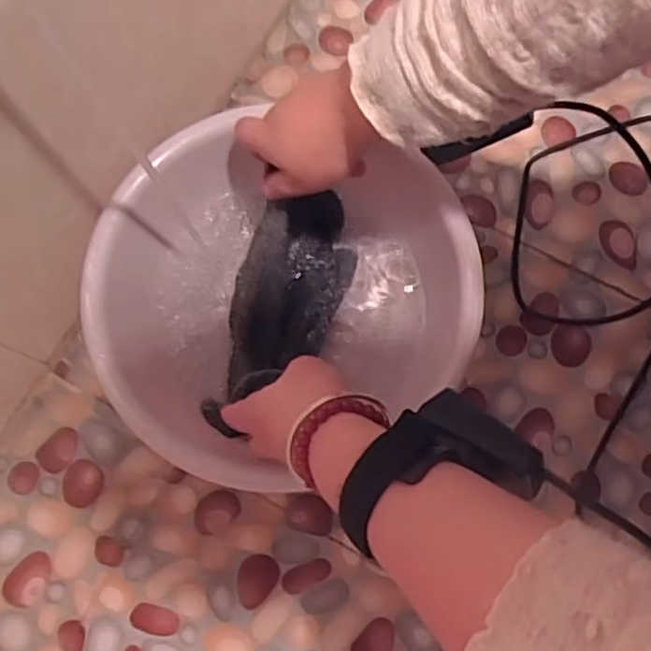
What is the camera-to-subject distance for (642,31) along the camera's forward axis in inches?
10.48

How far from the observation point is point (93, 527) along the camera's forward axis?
0.532 meters

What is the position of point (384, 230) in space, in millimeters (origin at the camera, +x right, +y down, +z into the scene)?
(51, -81, 558)

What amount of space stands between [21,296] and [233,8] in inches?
12.24

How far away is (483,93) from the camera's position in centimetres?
32.2

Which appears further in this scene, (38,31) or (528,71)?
(38,31)

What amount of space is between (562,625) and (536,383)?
1.168 feet

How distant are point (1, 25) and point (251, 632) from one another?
448 mm

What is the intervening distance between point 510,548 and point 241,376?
28.8 cm

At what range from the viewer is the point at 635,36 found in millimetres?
270

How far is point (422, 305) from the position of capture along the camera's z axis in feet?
1.737

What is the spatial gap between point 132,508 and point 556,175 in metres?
0.472

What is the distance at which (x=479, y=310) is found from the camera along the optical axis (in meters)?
0.473

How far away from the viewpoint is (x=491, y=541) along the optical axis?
258 millimetres

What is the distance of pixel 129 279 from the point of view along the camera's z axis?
50.3 cm

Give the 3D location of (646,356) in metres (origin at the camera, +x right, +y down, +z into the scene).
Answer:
(0.273, 0.027, 0.554)

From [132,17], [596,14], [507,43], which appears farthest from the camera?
[132,17]

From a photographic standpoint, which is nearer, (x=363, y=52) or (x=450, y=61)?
(x=450, y=61)

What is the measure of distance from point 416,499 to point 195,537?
294mm

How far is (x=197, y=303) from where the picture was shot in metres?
0.542

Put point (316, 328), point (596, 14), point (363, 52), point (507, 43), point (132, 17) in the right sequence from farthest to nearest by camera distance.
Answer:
point (316, 328) > point (132, 17) > point (363, 52) > point (507, 43) > point (596, 14)

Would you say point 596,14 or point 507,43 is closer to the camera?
point 596,14

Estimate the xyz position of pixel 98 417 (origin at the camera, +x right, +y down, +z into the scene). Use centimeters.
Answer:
(-19.3, 7.9, 55.6)
